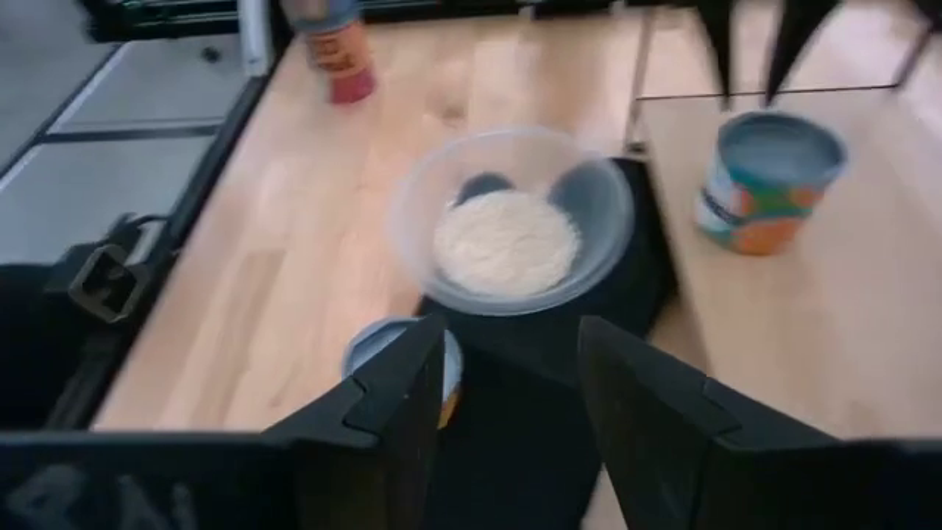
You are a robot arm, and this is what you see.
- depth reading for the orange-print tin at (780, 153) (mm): 268
